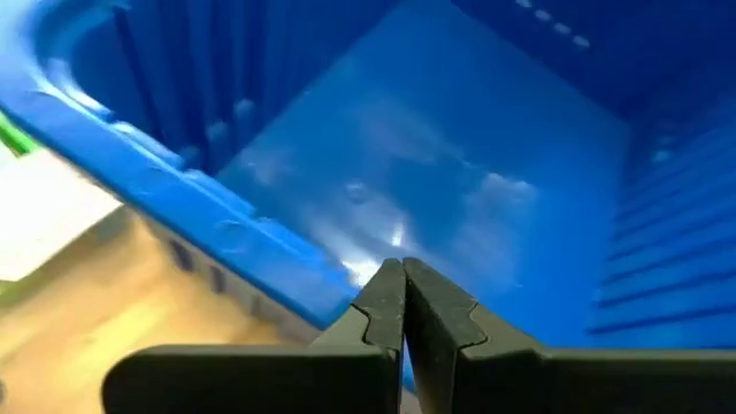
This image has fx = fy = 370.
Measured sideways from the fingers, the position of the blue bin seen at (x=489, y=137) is 9.5 cm right.
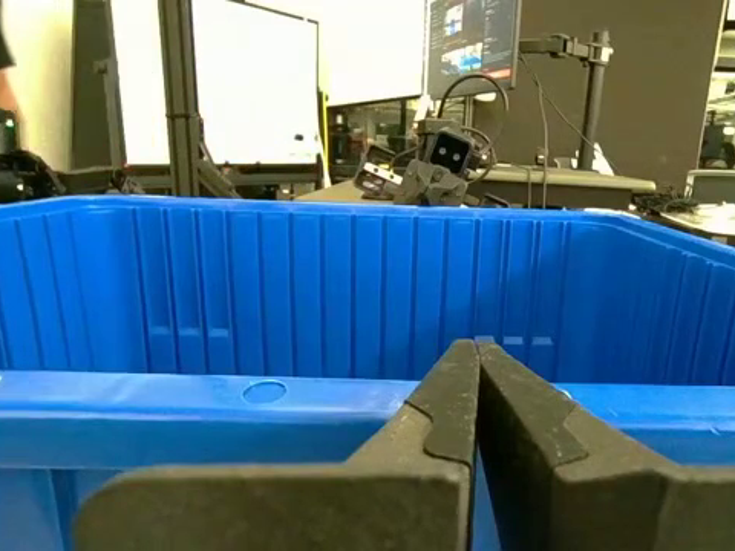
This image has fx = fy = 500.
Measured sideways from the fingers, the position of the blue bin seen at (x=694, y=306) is 14.5 cm right.
